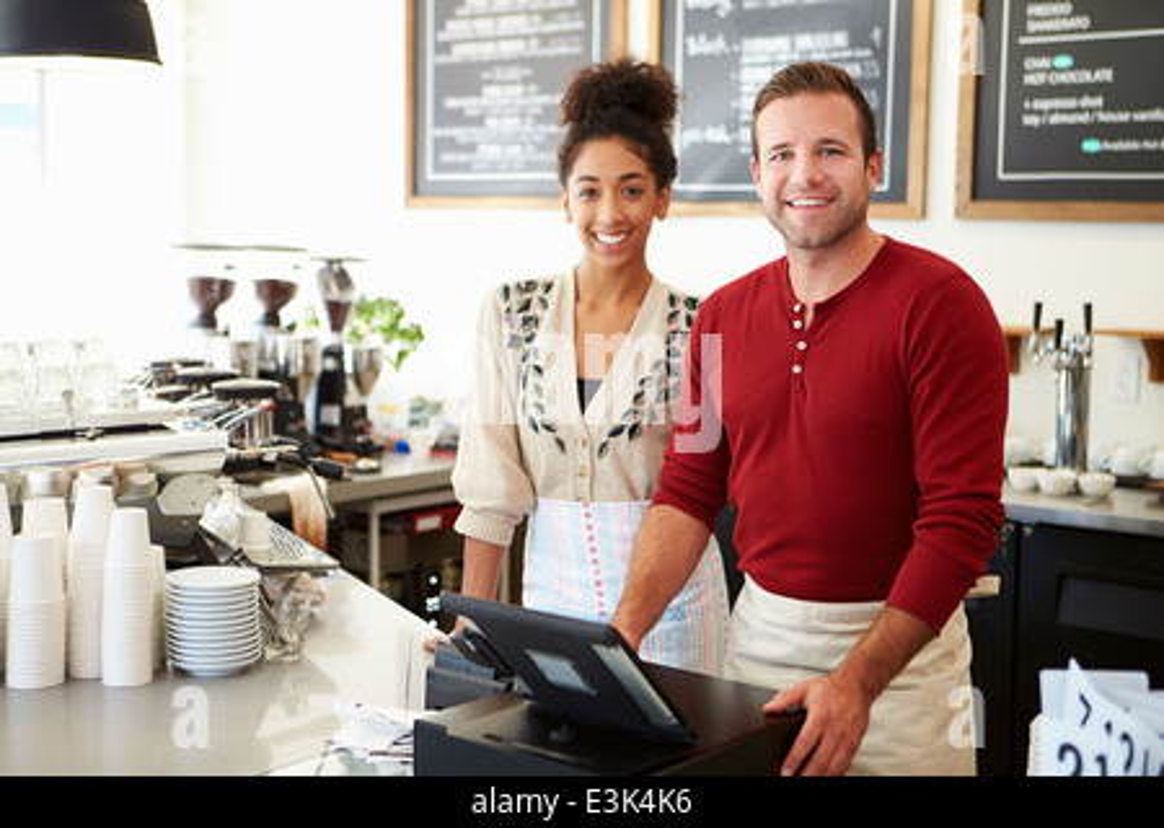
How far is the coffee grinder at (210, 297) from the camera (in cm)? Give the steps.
Endpoints: (206, 242), (206, 362)
Physical size ≈ 37.2 cm
Apparent size = 362 - 242 = 120 px
Focal length ≈ 1360 px
Depth = focal length × physical size / apparent size = 1360 × 37.2 / 120 = 421.6 cm
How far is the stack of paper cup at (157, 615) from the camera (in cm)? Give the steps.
Endpoints: (158, 544), (160, 669)
Physical size ≈ 19.9 cm
Apparent size = √((160 - 158)² + (669 - 544)²) = 125 px
Depth = focal length × physical size / apparent size = 1360 × 19.9 / 125 = 216.5 cm
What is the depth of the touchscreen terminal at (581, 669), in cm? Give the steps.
Endpoints: (438, 597), (690, 740)
Physical size ≈ 26.9 cm
Apparent size = √((690 - 438)² + (740 - 597)²) = 290 px
Depth = focal length × physical size / apparent size = 1360 × 26.9 / 290 = 126.2 cm
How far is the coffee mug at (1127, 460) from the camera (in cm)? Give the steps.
Endpoints: (1108, 461), (1145, 461)
Physical size ≈ 9.1 cm
Apparent size = 1145 - 1108 = 37 px
Depth = focal length × physical size / apparent size = 1360 × 9.1 / 37 = 334.5 cm
